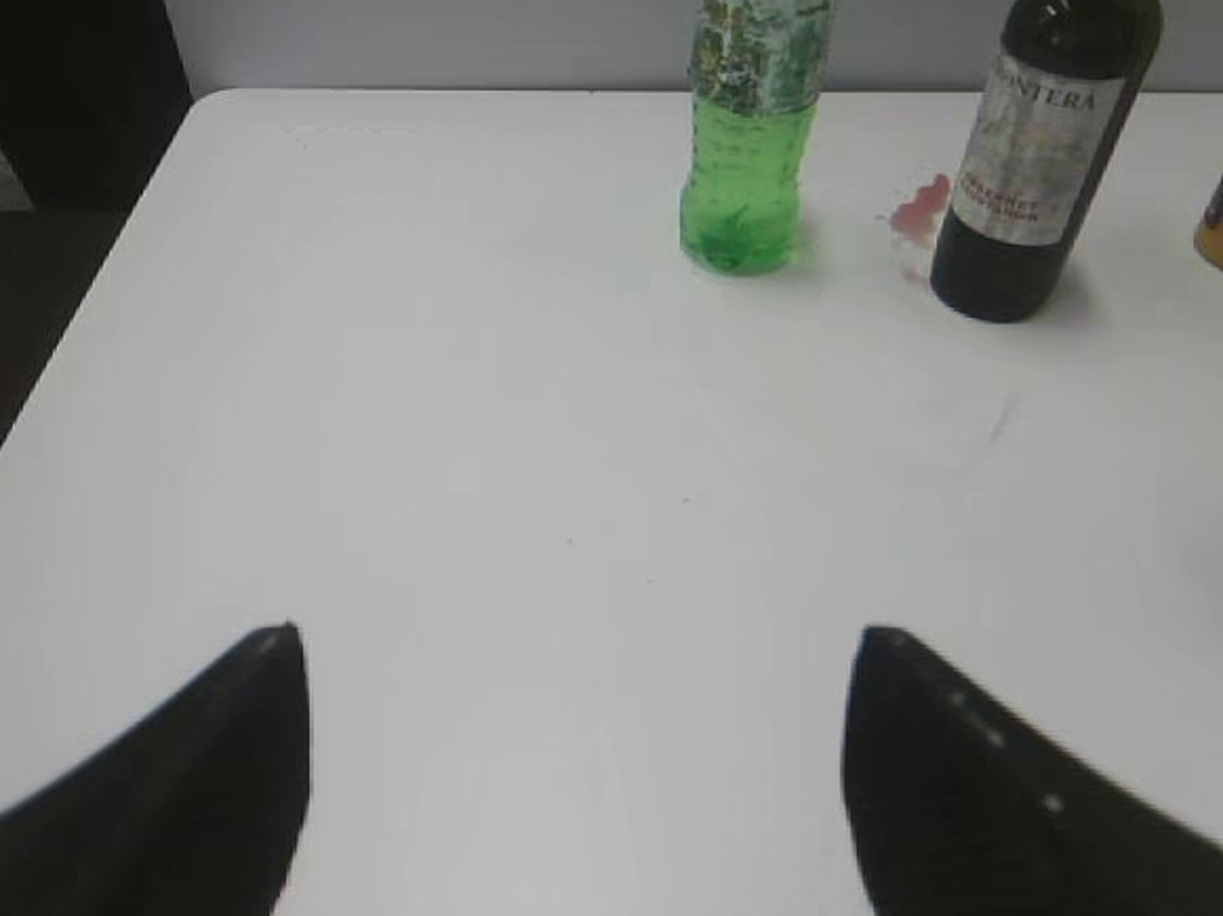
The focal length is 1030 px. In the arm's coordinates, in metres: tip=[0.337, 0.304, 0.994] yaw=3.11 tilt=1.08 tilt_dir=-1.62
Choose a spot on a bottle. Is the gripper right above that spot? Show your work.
Bottle: pixel (1038, 146)
Spot straight below the gripper: below the image
Gap right in the image ≈ 0.197 m
Gap up in the image ≈ 0.314 m
Image right, in the arm's axes = (cos(yaw), sin(yaw)) = (cos(3.11), sin(3.11)) = (-1.000, 0.032)
Image up, in the arm's axes = (-sin(yaw), cos(yaw)) = (-0.032, -1.000)
Move = gap right × image right + gap up × image up = 0.197 × (-1.000, 0.032) + 0.314 × (-0.032, -1.000) = (-0.207, -0.308) m
New position = tip + move = (0.337, 0.304) + (-0.207, -0.308) = (0.130, -0.004) m
Distance to move = √((-0.207)² + (-0.308)²) = 0.371 m
Lined up (within 0.02 m)? 0.371 ≥ 0.02, so no
